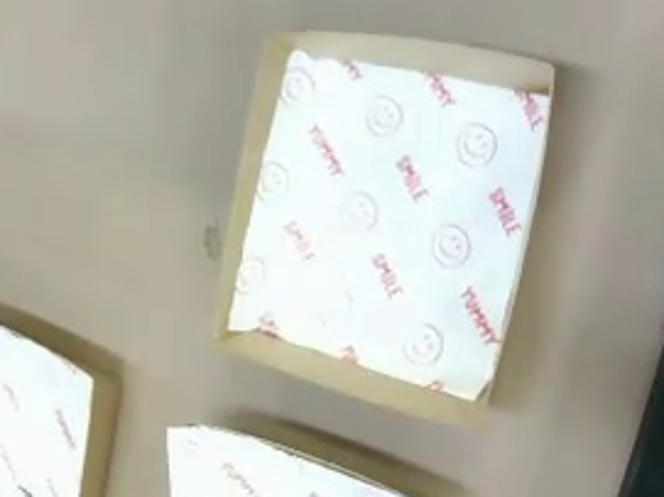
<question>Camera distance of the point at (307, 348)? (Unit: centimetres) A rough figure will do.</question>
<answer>Approx. 40 cm</answer>
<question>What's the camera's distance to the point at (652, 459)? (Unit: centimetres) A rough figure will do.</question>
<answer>Approx. 31 cm</answer>
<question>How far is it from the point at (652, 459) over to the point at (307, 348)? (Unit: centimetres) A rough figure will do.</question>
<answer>Approx. 16 cm</answer>
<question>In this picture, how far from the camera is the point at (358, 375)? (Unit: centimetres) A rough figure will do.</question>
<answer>Approx. 39 cm</answer>
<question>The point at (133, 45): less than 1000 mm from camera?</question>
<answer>Yes</answer>
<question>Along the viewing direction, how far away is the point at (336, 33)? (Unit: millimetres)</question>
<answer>Approx. 398 mm</answer>
